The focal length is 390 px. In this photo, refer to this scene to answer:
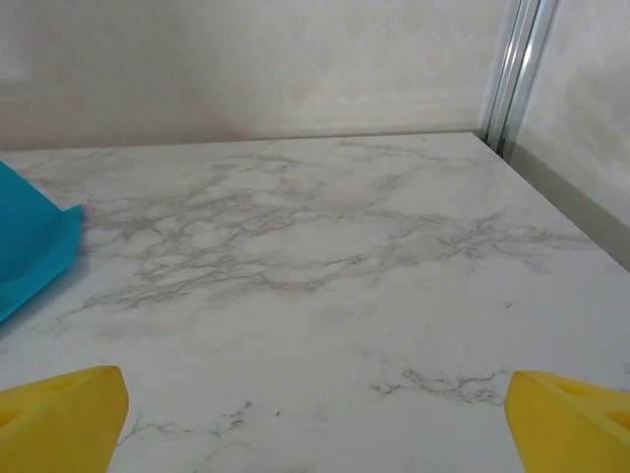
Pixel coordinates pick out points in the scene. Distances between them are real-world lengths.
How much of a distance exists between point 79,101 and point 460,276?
44.0 centimetres

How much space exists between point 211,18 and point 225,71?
53mm

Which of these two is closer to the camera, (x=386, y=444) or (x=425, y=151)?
(x=386, y=444)

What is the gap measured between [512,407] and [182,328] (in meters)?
0.194

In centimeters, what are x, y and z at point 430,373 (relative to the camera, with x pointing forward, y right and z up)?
(21.1, 6.3, -7.3)

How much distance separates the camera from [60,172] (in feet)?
1.326

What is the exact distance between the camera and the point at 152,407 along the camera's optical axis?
0.640 ft

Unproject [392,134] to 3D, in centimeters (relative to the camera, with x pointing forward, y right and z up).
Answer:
(49.9, 10.0, 13.6)

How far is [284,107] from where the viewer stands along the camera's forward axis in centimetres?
46.2

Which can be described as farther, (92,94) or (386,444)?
(92,94)

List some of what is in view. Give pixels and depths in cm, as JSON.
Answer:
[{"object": "plane", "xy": [30, 246], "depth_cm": 29.6}]

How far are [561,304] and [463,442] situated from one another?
12.9cm

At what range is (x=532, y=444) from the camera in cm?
8.4

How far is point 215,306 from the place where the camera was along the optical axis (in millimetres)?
251

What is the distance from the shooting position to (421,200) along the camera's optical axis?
36.0 centimetres

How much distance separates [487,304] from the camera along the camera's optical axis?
253 mm

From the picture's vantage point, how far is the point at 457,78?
1.525ft

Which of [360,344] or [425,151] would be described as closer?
[360,344]
